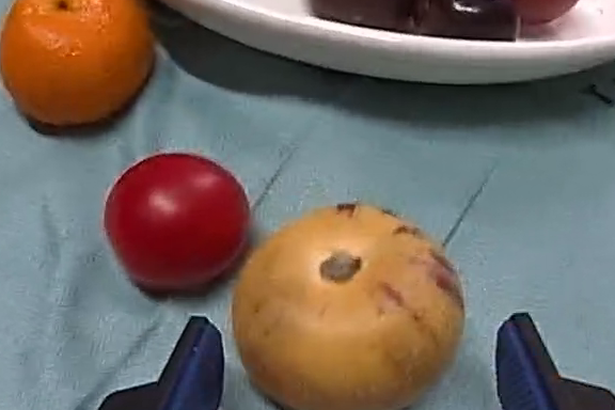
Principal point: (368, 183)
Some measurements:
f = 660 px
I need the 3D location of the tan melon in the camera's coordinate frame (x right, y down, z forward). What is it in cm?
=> [-0.3, 2.6, 11.5]
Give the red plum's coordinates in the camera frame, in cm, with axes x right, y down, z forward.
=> [-3.9, 1.2, 13.2]
